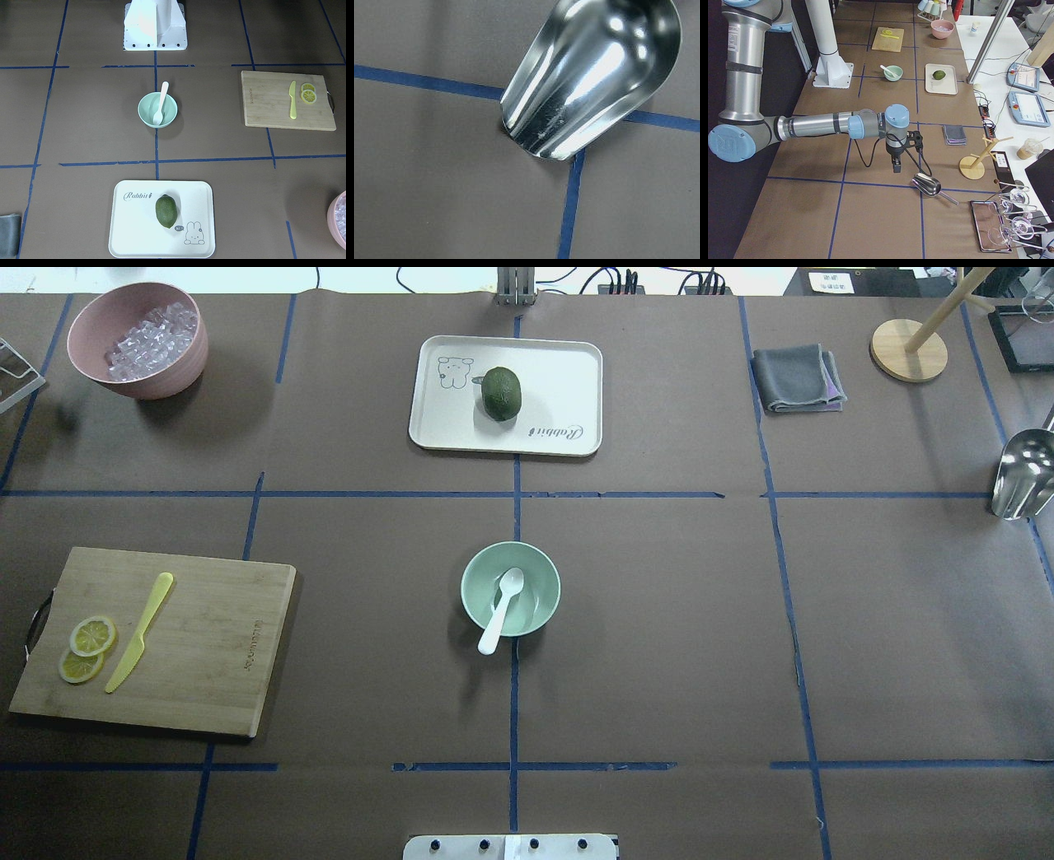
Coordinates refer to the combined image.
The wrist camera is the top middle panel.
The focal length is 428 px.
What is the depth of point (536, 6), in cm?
34.5
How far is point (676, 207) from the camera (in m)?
0.35
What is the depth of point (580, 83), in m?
0.32
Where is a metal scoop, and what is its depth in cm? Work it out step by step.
Pixel: (597, 61)
Edges: (549, 15), (662, 83)
Span in pixels = √((662 − 549)² + (83 − 15)²) = 132 px
True span ≈ 9.6 cm
Distance from the camera = focal length × true span / span in pixels = 428 × 9.6 / 132 = 31.1 cm
